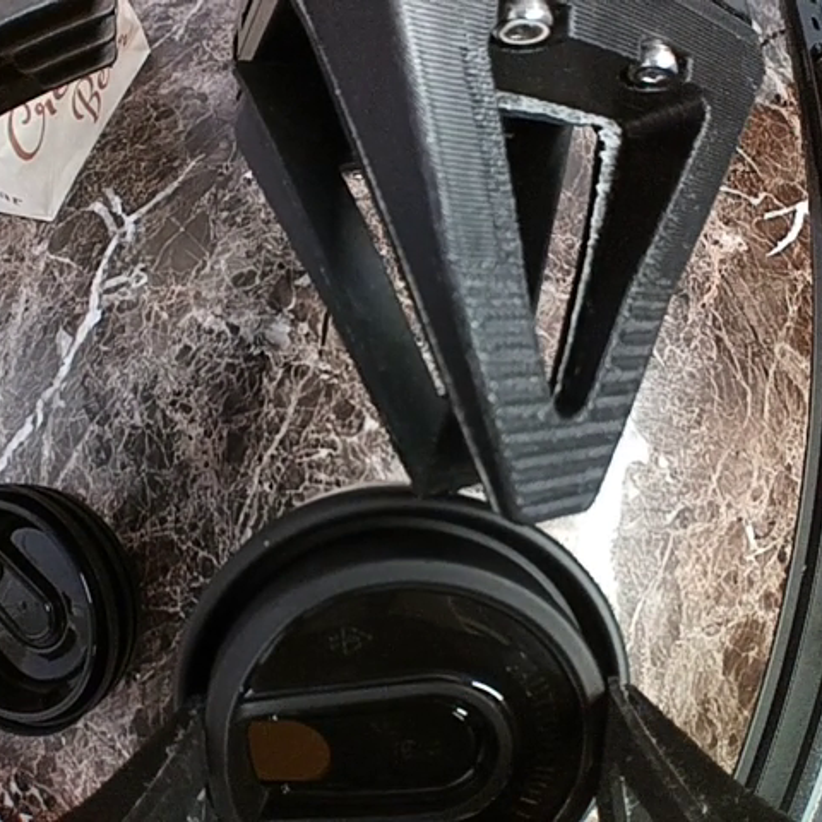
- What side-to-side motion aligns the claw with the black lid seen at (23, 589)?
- 5.5 inches left
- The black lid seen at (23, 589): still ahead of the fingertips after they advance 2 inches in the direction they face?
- yes
